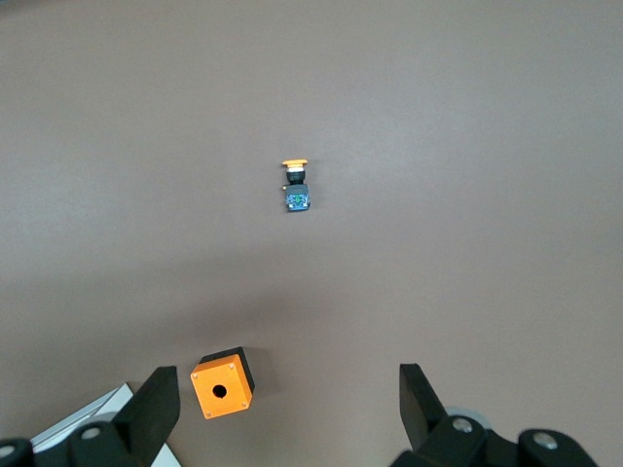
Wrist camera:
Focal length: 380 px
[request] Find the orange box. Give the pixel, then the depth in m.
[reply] (222, 385), 0.573 m
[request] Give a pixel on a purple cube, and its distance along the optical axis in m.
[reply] I don't see a purple cube.
